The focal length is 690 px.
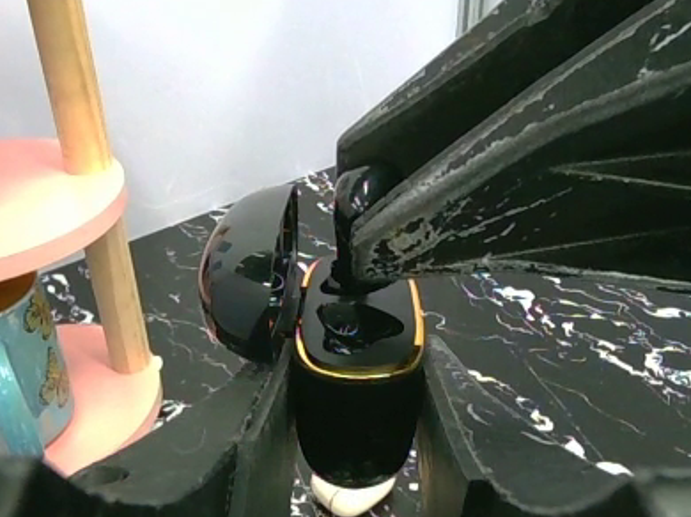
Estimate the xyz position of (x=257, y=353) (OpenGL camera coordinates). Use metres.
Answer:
(-0.014, -0.015, -0.113)

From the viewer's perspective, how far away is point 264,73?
0.804 m

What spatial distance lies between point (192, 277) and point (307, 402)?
0.604 m

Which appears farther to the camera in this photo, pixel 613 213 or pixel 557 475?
pixel 613 213

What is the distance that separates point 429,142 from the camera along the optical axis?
0.127 m

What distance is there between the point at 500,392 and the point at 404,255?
46.4cm

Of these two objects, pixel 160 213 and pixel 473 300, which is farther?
pixel 160 213

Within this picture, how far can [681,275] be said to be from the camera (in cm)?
12.5

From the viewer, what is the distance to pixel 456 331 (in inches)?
24.46

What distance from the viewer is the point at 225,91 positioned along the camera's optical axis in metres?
0.778

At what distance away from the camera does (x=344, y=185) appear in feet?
0.402

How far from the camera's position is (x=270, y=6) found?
0.773 meters

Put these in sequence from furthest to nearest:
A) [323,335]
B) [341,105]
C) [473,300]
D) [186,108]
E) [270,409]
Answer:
[341,105] → [186,108] → [473,300] → [323,335] → [270,409]

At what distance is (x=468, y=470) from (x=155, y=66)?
2.296ft

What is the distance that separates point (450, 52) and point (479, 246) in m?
0.034

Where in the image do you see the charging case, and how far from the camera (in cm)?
(355, 385), 11.1 cm

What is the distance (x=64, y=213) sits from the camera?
40.6 centimetres

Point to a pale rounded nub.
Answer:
(348, 493)

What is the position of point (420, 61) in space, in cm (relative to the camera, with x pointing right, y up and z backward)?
(10.7, 27.9, -97.5)
